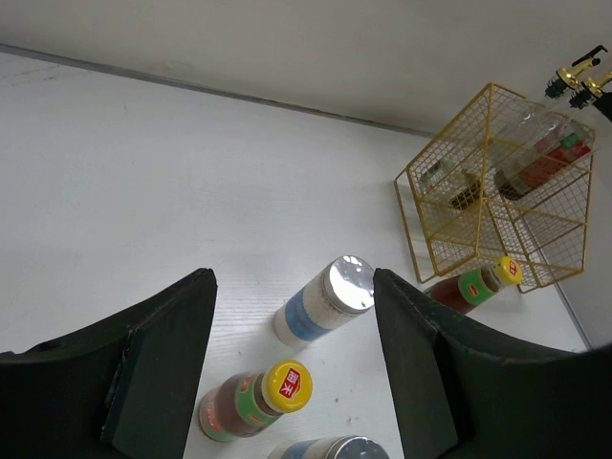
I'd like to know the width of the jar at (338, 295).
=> 5.3 cm
